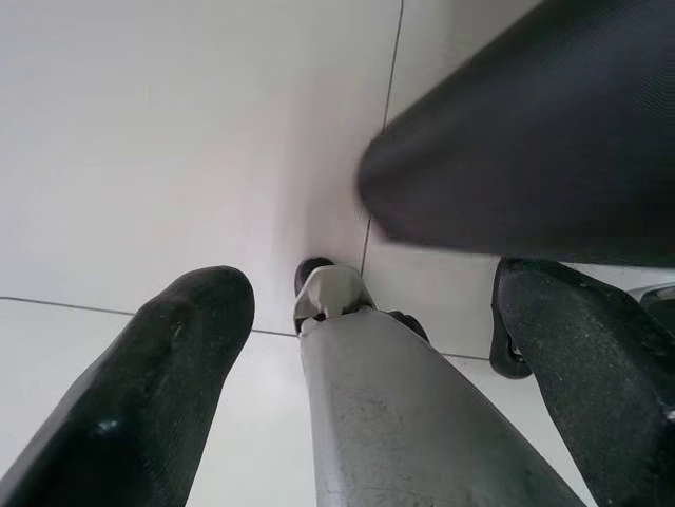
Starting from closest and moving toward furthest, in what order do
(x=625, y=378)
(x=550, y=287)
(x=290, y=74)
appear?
(x=625, y=378), (x=550, y=287), (x=290, y=74)

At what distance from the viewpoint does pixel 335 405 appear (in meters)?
0.150

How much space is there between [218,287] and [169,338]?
2.4cm

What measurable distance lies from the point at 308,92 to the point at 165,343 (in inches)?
22.97

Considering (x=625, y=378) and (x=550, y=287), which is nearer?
(x=625, y=378)

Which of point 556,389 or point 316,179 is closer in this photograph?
point 556,389

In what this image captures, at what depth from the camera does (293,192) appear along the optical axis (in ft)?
1.998

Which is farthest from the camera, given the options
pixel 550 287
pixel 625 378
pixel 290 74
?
pixel 290 74

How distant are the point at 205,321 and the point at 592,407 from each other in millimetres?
68

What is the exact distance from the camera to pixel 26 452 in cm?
6.2

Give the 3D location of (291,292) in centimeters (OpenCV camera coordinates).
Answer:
(-7.4, 5.4, 61.7)

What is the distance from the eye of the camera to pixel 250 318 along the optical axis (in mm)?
108

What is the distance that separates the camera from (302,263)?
1.998 feet

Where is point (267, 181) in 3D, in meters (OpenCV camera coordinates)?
(-0.106, -0.102, 0.606)

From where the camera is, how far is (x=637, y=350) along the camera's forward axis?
0.064 meters

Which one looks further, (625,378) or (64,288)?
(64,288)

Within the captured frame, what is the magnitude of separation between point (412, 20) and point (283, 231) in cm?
34.7

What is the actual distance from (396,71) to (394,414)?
55.9cm

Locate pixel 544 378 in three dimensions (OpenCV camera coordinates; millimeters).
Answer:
(41, 25, 87)

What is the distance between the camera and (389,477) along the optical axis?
0.114m

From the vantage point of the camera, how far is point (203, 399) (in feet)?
0.243

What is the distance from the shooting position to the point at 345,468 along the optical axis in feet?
0.397

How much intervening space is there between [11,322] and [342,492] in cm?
67.5
